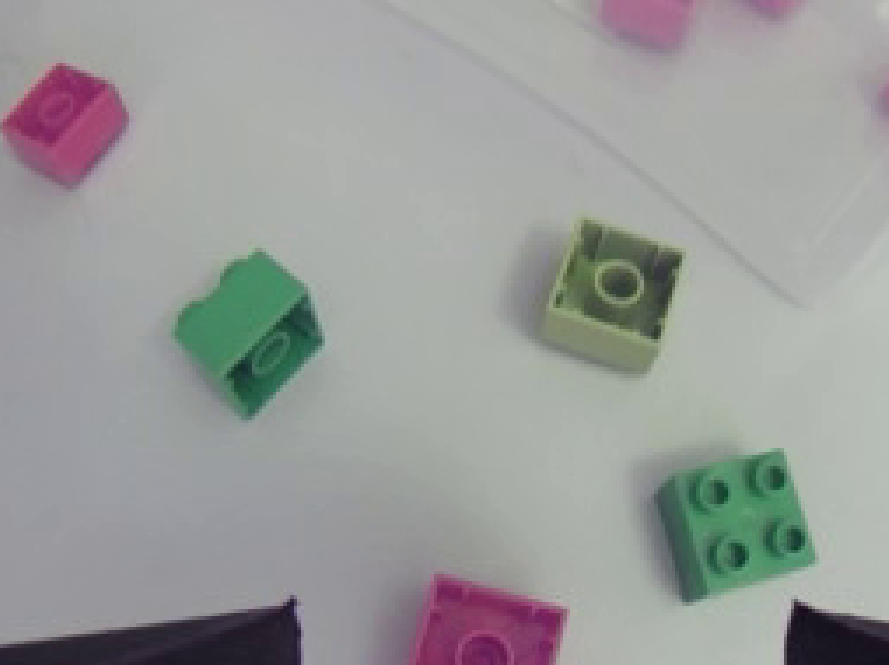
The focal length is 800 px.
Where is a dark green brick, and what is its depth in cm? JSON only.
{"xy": [740, 519], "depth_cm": 19.3}
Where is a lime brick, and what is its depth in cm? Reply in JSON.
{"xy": [610, 288], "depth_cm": 21.5}
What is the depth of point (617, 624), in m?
0.200
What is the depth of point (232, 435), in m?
0.204
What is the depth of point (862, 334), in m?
0.238
